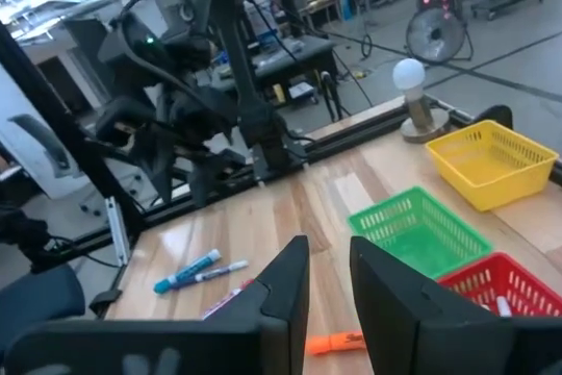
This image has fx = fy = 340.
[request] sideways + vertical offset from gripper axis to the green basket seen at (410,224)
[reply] Right by 0.149 m; down by 0.159 m
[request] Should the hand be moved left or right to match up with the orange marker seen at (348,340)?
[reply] Right
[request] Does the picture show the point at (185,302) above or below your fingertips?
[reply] Below
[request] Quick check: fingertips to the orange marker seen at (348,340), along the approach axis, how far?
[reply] 0.187 m
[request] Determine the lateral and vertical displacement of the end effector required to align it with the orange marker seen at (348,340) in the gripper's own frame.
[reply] Right by 0.044 m; down by 0.224 m
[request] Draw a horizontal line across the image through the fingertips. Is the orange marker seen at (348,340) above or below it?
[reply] Below
